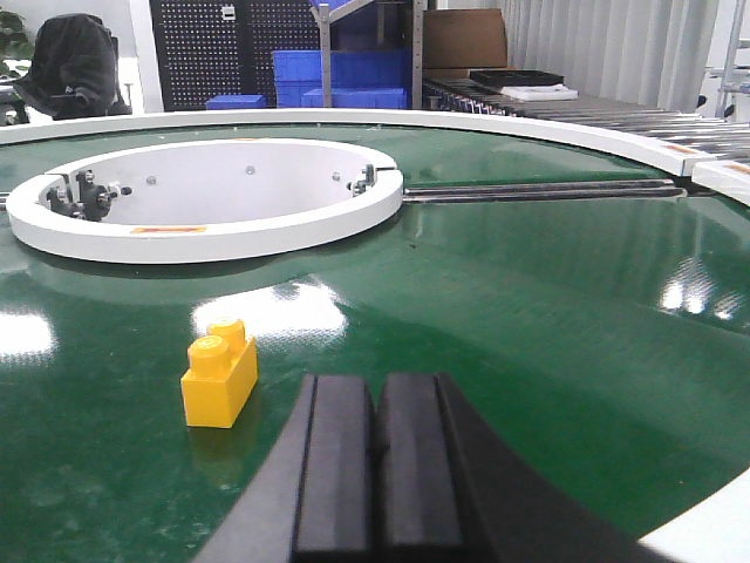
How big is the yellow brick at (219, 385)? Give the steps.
Real size: about 6.9 cm
Edge pixels: (219, 324), (219, 427)
Size in the image = 427 - 324 = 103 px
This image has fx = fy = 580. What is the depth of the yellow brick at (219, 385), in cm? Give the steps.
Depth = focal length * real size / size in the image = 580 * 6.9 / 103 = 38.9 cm
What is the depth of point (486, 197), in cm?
93.7
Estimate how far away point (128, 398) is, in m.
0.427
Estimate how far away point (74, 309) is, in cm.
56.5
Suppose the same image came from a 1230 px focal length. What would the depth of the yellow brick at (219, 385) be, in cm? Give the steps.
Depth = focal length * real size / size in the image = 1230 * 6.9 / 103 = 82.4 cm
